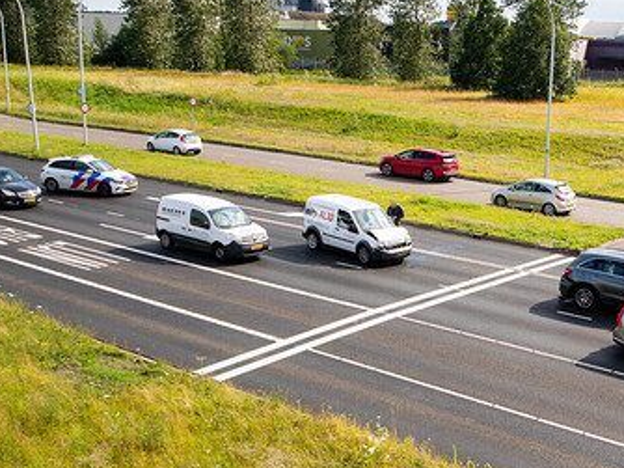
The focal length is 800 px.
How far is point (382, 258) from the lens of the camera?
26.5 meters

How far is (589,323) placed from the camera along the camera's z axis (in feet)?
69.1

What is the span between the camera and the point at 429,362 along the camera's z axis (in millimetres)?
18763

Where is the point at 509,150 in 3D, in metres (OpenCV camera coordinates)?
(13.26, -5.64, 53.10)

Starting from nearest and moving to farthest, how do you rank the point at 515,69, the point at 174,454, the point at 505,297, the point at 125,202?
1. the point at 174,454
2. the point at 505,297
3. the point at 125,202
4. the point at 515,69

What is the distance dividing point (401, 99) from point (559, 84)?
14.9 metres

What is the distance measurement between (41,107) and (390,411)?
6198 centimetres

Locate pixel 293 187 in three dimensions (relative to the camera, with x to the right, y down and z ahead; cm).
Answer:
(-79, -217, 3874)

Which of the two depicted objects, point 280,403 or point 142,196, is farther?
point 142,196

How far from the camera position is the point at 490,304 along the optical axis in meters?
22.8

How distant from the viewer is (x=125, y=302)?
77.2 feet

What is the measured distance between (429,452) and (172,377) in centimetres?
620

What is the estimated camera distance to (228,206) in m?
28.2

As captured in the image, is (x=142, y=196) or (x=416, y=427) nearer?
(x=416, y=427)

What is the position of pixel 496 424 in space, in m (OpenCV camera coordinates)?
(3.66, 3.78, 15.46)

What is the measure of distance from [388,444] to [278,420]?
7.67ft

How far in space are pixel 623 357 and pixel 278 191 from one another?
70.6 feet

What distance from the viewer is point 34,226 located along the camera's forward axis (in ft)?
107

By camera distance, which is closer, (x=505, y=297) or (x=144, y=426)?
(x=144, y=426)

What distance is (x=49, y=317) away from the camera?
860 inches

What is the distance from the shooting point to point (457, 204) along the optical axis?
1412 inches

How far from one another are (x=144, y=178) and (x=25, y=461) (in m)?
29.5

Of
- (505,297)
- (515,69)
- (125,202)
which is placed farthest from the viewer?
(515,69)
